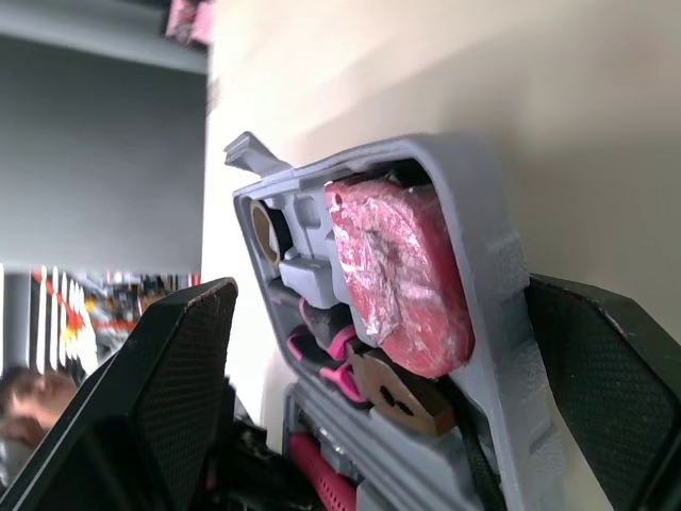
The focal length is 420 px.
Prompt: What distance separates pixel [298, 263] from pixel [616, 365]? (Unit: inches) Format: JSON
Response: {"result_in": 5.8}

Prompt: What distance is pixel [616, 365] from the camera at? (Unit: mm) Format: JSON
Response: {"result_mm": 66}

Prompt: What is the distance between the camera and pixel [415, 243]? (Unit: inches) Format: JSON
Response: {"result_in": 3.7}

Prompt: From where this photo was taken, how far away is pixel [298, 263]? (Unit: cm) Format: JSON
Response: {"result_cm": 19.7}

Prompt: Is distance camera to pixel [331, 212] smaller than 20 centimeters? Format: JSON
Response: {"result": true}

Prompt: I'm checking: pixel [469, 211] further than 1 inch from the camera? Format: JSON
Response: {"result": true}

